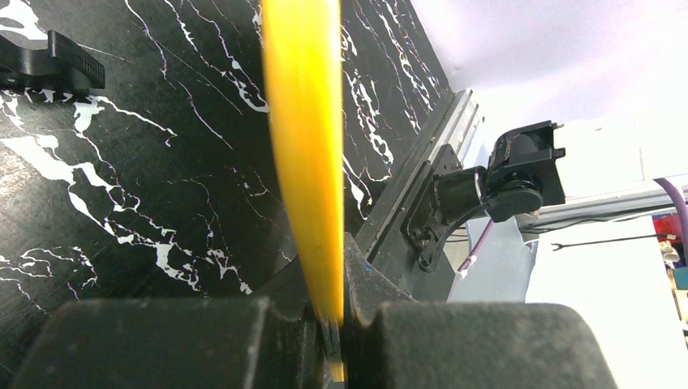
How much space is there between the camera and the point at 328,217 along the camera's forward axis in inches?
2.37

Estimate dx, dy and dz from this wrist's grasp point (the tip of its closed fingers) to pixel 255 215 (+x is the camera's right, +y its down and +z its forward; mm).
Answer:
(-56, -5, 99)

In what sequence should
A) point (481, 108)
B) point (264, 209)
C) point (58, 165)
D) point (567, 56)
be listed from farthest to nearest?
point (481, 108) > point (567, 56) > point (264, 209) > point (58, 165)

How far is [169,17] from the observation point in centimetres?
23.0

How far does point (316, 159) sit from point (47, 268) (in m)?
0.17

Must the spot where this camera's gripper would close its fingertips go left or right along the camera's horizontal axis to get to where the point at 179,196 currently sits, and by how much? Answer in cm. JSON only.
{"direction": "left", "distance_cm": 9.3}

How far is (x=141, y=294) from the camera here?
0.606ft

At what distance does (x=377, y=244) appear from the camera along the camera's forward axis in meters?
0.35

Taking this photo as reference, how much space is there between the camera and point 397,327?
0.03m

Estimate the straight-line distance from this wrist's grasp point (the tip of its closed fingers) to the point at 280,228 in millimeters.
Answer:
120

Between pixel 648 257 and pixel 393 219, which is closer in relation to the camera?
pixel 393 219

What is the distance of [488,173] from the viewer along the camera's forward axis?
1.220ft

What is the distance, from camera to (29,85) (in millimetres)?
165

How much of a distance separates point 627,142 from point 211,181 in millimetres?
346

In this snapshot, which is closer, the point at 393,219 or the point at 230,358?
the point at 230,358

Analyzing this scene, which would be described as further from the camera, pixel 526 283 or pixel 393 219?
pixel 526 283

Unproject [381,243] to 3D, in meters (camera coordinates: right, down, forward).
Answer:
(0.044, 0.046, 0.353)

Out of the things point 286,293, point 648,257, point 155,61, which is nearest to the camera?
point 286,293

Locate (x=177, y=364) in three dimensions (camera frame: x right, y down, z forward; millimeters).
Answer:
(-14, 14, 30)

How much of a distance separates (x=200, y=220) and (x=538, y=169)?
305mm

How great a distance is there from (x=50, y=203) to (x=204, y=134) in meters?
0.09

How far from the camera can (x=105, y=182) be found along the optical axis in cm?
18.3

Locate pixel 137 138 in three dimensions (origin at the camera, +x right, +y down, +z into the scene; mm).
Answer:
(-115, -34, 200)

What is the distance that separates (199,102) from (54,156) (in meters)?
0.09

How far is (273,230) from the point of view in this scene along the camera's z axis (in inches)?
10.15

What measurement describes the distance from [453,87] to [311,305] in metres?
0.65

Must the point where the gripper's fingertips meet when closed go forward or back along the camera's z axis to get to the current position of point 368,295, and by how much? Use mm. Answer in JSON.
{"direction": "back", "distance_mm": 69}
